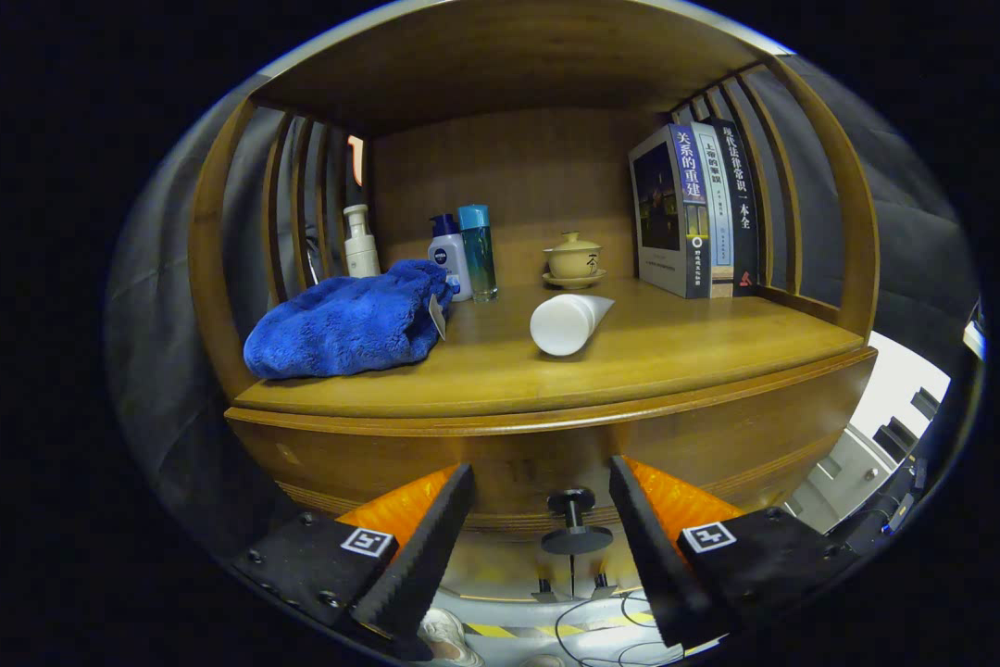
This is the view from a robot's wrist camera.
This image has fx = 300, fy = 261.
How far is the white tube at (565, 318) from the blue towel at (355, 327)?
Answer:
0.147 m
camera to the white tube at (565, 318) distance pls
Answer:
0.191 m
I need the width of the white tube at (565, 318).
Answer:
0.038 m
The blue towel at (355, 327) is how far from the camera?
Answer:
0.185 m
